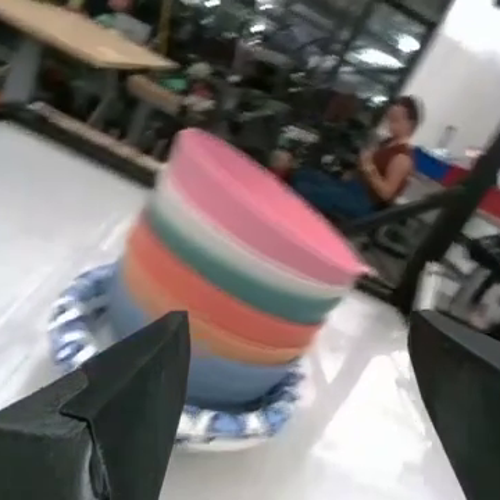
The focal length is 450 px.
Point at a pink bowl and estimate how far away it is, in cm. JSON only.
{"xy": [249, 203], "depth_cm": 24.1}
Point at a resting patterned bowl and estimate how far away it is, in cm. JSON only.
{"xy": [213, 429], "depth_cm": 26.4}
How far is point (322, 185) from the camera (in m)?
2.477
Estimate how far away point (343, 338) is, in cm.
63.5
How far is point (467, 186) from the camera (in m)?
0.792
